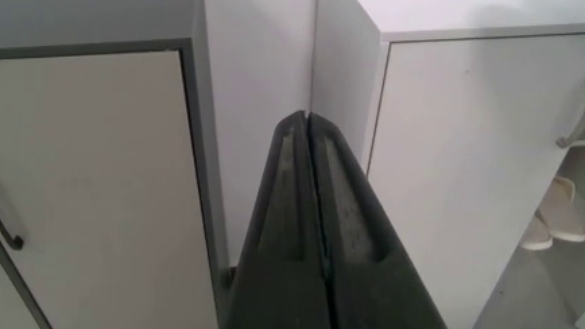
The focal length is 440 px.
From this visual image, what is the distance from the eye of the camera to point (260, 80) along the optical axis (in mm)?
709

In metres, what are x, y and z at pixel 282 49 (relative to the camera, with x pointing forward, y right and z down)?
(0.680, -0.017, -0.181)

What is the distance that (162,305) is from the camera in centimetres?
60.2

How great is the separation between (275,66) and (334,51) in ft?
0.53

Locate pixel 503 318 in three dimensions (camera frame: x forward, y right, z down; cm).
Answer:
(86.0, 40.1, 29.4)

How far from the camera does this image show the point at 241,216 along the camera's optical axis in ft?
2.98

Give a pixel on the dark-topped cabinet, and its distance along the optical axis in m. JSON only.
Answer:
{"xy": [45, 7], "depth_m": 0.417}

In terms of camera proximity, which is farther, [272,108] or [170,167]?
[272,108]

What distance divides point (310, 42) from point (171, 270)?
0.39 meters

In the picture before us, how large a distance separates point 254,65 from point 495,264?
18.64 inches

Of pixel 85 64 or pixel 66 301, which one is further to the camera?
pixel 66 301

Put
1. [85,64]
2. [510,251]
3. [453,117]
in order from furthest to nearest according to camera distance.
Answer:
[510,251] → [453,117] → [85,64]

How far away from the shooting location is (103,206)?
472 millimetres

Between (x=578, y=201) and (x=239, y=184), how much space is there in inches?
24.36

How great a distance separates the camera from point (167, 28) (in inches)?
15.16

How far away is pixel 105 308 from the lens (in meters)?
0.58

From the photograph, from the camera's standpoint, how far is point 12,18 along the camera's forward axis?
15.56 inches

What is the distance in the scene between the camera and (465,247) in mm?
623
